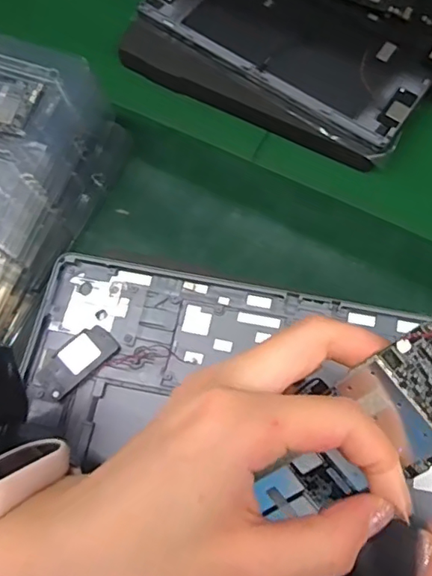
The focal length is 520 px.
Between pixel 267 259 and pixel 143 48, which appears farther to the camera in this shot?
pixel 143 48

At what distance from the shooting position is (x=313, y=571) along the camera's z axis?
0.502ft

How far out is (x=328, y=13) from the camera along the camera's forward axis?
0.45 metres

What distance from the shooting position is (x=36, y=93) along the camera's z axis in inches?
15.42

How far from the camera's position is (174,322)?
0.28 m

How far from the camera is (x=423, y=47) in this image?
430 mm

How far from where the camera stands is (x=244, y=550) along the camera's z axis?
148 millimetres

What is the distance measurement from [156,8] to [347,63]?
0.18 m

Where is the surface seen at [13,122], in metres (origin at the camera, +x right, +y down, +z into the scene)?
(-0.142, -0.118, 0.383)

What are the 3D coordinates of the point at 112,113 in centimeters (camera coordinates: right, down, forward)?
(-8.2, -14.1, 42.6)

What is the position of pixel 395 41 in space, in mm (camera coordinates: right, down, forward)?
(156, -215, 436)

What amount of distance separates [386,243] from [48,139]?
0.26 m

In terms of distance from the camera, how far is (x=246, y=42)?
44.5cm

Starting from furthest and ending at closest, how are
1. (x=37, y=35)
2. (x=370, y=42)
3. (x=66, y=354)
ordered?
(x=37, y=35), (x=370, y=42), (x=66, y=354)

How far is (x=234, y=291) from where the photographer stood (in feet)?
0.92

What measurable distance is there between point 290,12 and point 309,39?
35mm

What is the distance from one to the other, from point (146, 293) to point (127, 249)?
129mm

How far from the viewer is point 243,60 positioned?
434 millimetres

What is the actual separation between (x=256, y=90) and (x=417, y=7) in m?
0.17

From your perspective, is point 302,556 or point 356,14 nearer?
point 302,556

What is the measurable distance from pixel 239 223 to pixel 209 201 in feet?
0.10

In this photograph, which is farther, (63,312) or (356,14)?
(356,14)

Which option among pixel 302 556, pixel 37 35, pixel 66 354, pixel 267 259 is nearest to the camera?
pixel 302 556
